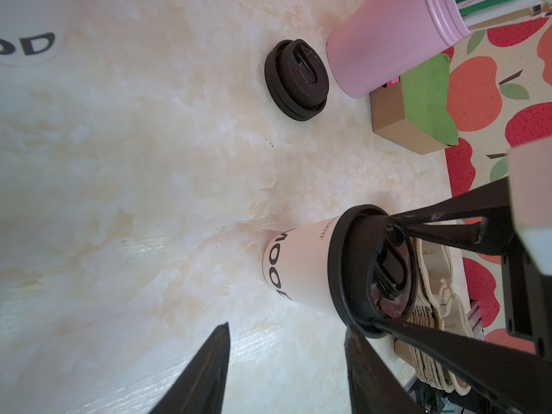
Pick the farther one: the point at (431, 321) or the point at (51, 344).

the point at (431, 321)

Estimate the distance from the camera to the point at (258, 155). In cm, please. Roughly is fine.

about 25 centimeters

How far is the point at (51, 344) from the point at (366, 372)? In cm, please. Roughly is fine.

about 18 centimeters

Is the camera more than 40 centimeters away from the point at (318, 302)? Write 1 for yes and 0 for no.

0

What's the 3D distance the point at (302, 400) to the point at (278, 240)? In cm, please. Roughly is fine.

about 16 centimeters

